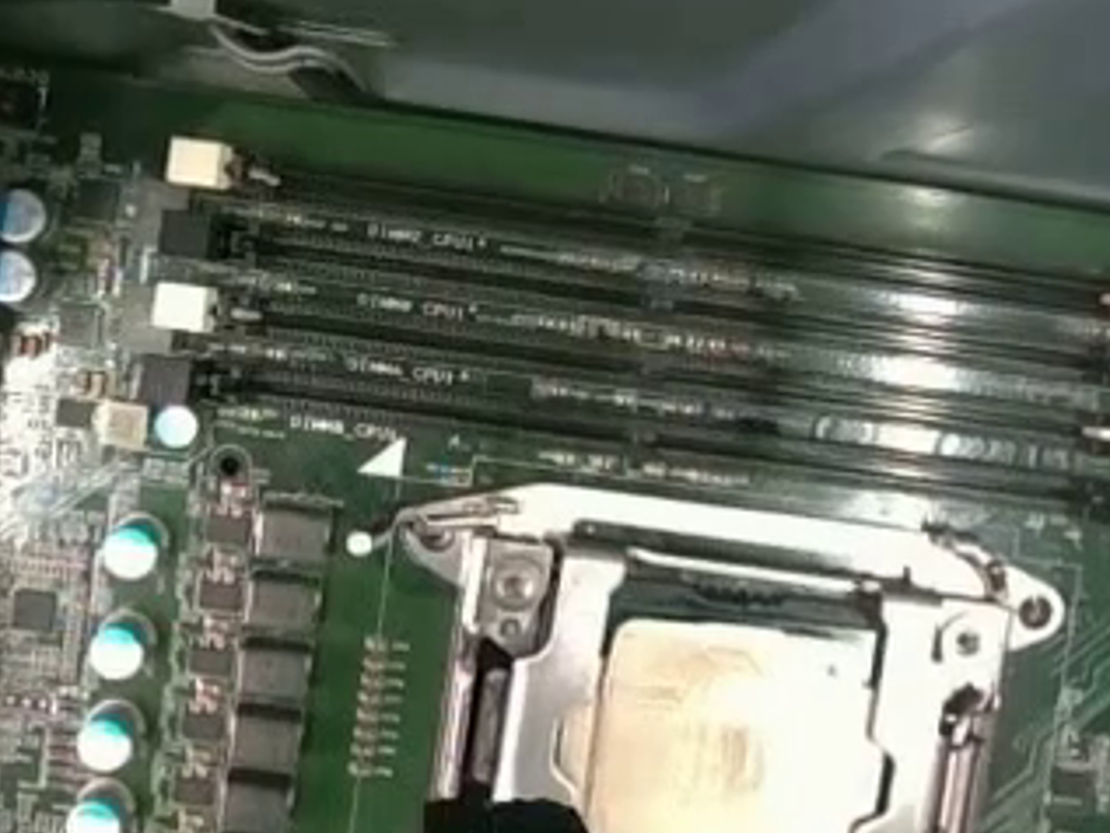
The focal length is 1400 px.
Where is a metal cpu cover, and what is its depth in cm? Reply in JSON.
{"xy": [751, 691], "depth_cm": 20.7}
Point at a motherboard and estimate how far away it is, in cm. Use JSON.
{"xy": [197, 481], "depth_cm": 21.1}
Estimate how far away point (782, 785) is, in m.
0.21
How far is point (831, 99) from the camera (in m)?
0.17
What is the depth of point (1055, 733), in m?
0.22
